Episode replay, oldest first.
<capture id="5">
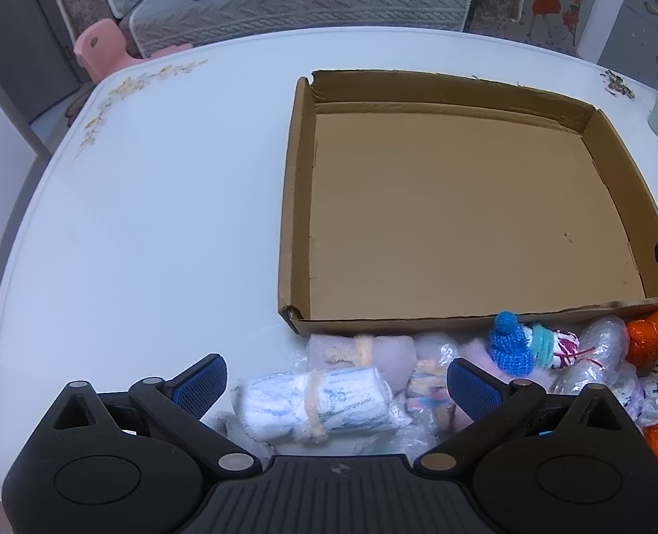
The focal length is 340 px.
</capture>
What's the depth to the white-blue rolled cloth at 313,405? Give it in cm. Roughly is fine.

From the lens, the white-blue rolled cloth at 313,405 is about 16 cm away.

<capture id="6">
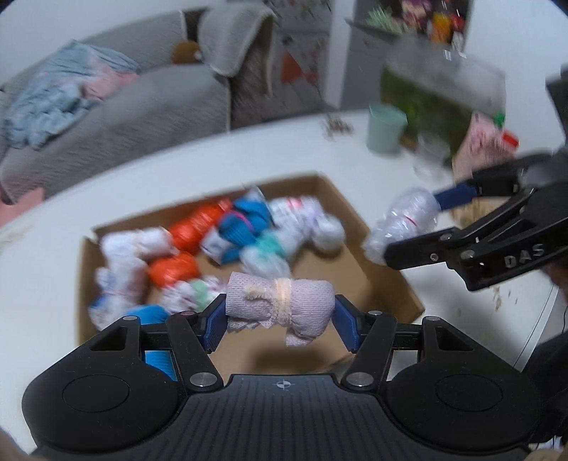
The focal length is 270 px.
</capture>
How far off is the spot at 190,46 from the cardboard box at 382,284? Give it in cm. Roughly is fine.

The cardboard box at 382,284 and the spot at 190,46 are 149 cm apart.

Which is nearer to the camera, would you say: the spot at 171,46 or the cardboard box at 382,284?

Of the two, the spot at 171,46 and the cardboard box at 382,284, the one nearest the camera is the cardboard box at 382,284.

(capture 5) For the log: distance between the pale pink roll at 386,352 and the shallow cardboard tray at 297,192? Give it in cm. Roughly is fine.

A straight line from the pale pink roll at 386,352 to the shallow cardboard tray at 297,192 would be 12 cm long.

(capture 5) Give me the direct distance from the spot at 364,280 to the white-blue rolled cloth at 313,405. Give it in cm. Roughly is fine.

The vector from the spot at 364,280 to the white-blue rolled cloth at 313,405 has a length of 10 cm.

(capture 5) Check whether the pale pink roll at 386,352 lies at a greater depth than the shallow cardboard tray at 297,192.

No.

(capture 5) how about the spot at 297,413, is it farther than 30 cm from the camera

No.

